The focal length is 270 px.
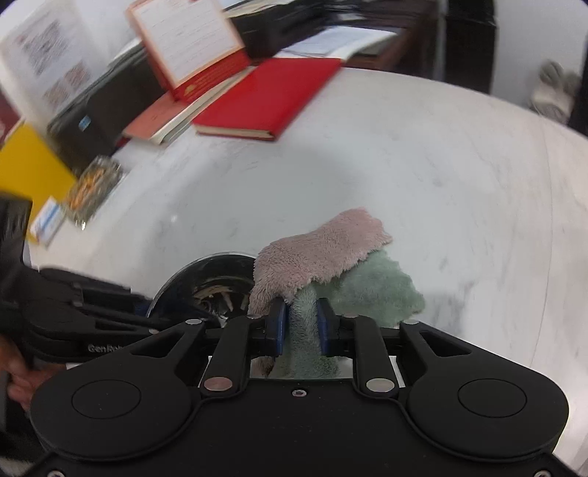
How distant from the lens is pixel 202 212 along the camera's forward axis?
321 millimetres

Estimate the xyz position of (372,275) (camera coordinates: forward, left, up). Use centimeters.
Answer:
(15.6, -4.3, -2.0)

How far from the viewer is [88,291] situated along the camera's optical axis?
0.517 ft

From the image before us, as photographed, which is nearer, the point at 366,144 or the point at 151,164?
the point at 366,144

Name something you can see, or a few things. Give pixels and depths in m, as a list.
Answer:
- desk calendar [191,40]: 0.388 m
- bowl [210,283]: 0.173 m
- cloth [368,290]: 0.154 m

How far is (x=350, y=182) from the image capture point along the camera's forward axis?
290mm

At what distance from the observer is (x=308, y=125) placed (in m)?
0.36

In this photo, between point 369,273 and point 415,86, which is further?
point 415,86

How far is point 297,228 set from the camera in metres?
0.27

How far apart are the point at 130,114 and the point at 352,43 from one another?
0.57 metres

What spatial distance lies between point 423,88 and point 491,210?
25.7cm

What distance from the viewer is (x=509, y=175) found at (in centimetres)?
24.4

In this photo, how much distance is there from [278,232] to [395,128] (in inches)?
8.09

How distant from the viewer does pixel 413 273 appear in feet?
0.72

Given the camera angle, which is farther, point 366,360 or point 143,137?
point 143,137

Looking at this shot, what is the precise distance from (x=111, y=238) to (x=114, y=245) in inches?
0.91

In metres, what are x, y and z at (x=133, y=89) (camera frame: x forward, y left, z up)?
(0.468, 0.373, 0.344)

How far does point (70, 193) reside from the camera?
42.2cm
